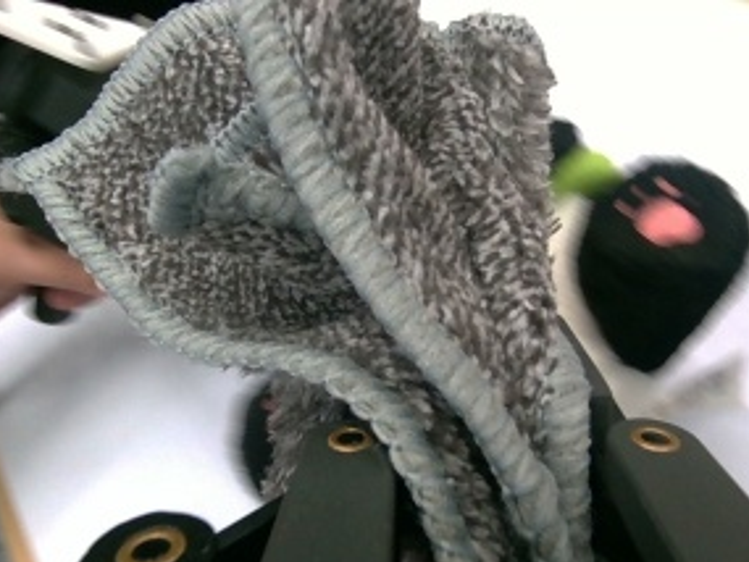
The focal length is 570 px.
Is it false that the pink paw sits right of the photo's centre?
no
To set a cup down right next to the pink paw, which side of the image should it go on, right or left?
right
